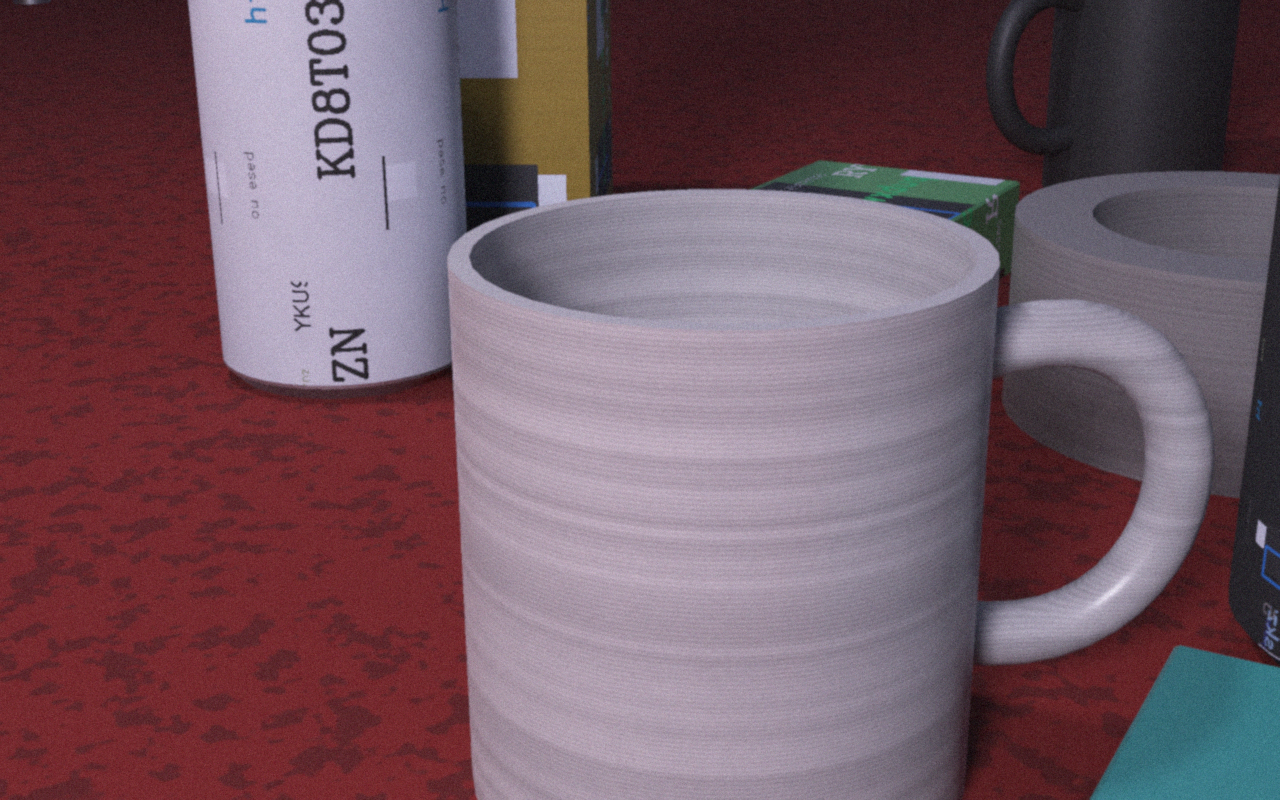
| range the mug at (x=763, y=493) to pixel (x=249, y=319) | 243 mm |
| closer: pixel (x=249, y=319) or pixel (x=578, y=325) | pixel (x=578, y=325) |
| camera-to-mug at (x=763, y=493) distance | 204 mm |
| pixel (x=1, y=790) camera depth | 254 mm |
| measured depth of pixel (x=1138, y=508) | 252 mm |
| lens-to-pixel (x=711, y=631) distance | 210 mm |
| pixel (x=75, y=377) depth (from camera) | 438 mm |
